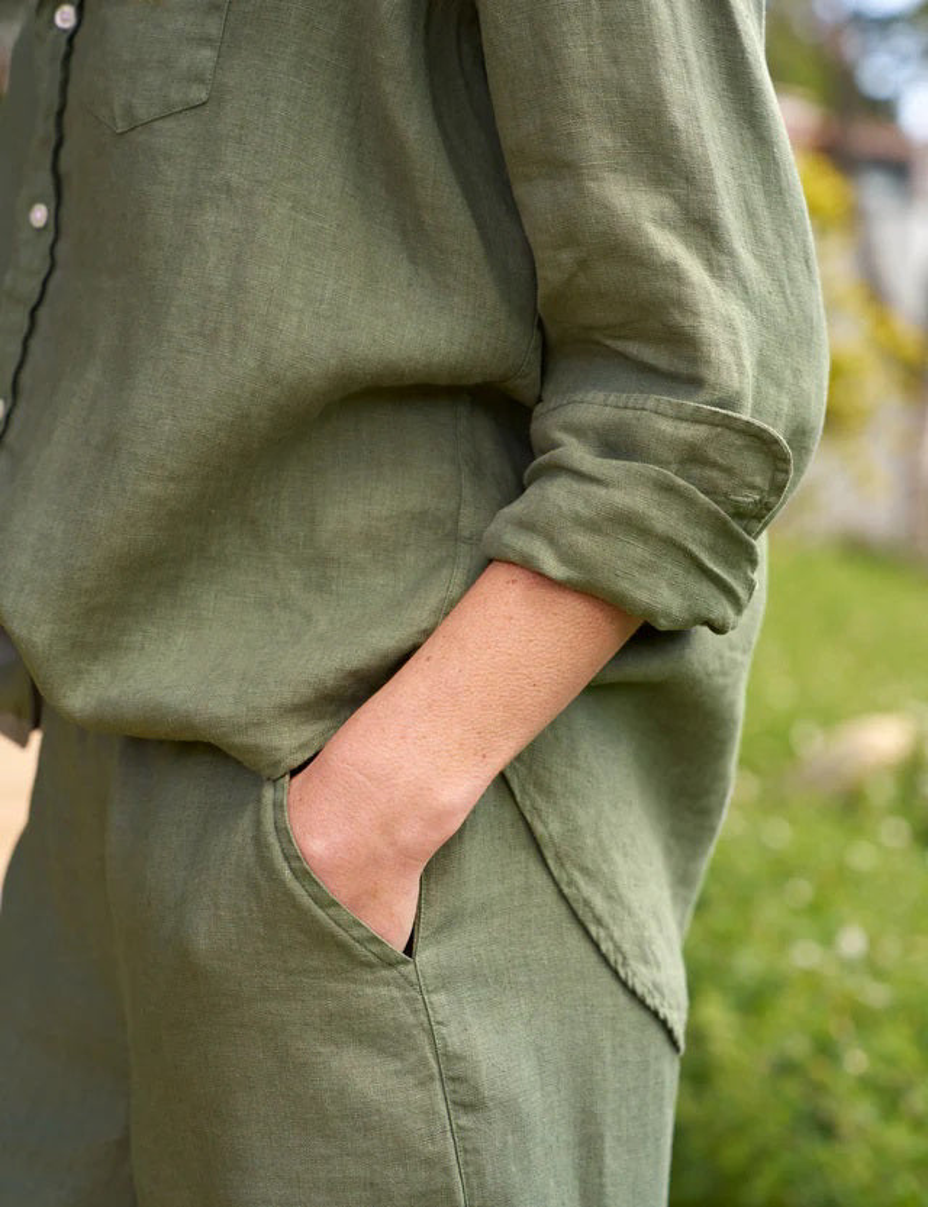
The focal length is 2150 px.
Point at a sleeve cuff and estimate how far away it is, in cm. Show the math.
Position in the image: (645, 504)
Edge pixels: (503, 507), (773, 513)
Span in pixels = √((773 - 503)² + (513 - 507)²) = 270 px
Physical span ≈ 11.3 cm
Depth = focal length · physical span / span in pixels = 2150 · 11.3 / 270 = 90.0 cm
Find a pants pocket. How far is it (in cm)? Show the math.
Position in the image: (325, 894)
Edge pixels: (267, 781), (396, 967)
Span in pixels = √((396 - 267)² + (967 - 781)²) = 226 px
Physical span ≈ 9.5 cm
Depth = focal length · physical span / span in pixels = 2150 · 9.5 / 226 = 90.4 cm
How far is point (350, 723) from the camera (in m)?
0.916
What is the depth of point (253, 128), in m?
0.926
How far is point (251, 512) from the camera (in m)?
0.959
